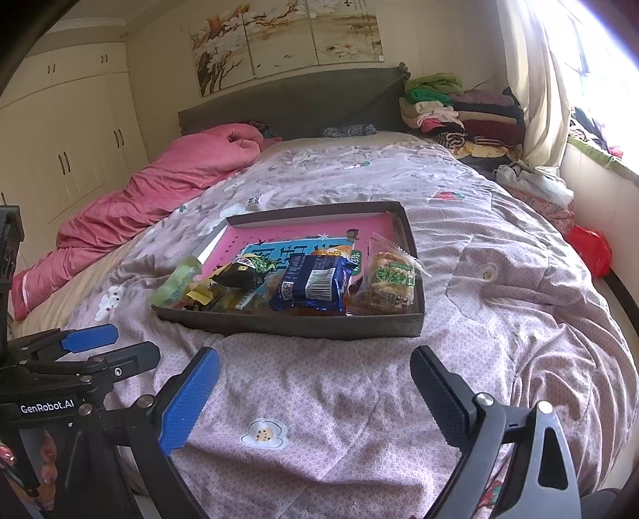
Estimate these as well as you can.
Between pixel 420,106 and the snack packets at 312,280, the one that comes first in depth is the snack packets at 312,280.
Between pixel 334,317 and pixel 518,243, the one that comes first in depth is pixel 334,317.
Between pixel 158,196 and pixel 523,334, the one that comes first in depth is pixel 523,334.
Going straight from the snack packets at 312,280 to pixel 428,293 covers 132 mm.
